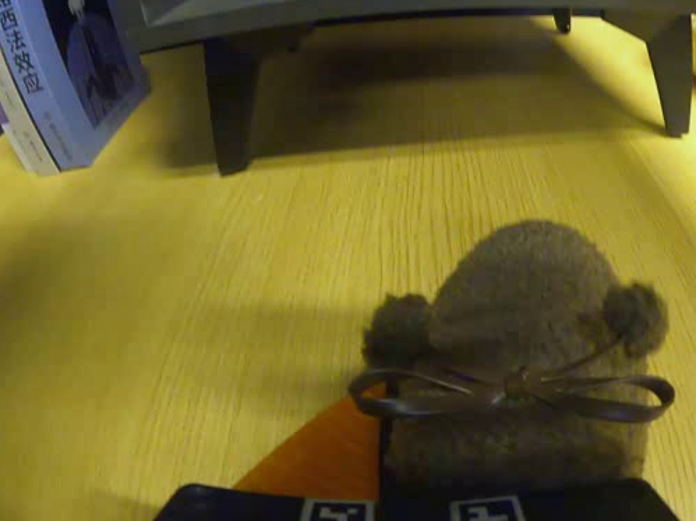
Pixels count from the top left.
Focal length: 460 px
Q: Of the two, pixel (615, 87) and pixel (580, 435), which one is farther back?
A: Pixel (615, 87) is farther.
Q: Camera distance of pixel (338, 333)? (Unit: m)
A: It's roughly 0.213 metres from the lens.
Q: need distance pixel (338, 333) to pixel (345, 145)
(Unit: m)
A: Looks like 0.172 metres.
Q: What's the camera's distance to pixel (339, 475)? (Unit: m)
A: Somewhere near 0.098 metres.
